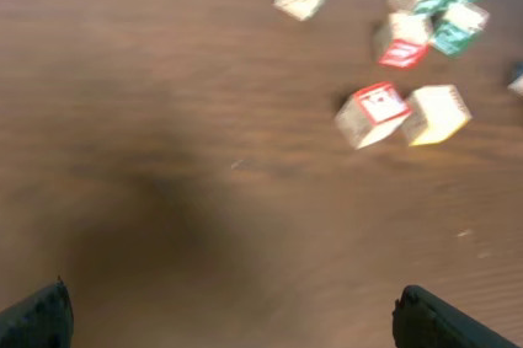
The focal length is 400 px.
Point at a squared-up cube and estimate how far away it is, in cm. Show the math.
Position in the image: (374, 111)
Edge pixels: (344, 133), (397, 96)
Apparent size = sqrt((397 - 344)^2 + (133 - 96)^2) = 65 px
True size ≈ 4.4 cm
Depth = focal length * true size / apparent size = 400 * 4.4 / 65 = 27.1 cm
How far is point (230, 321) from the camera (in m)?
0.217
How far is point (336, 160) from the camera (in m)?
0.281
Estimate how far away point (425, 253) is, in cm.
26.0
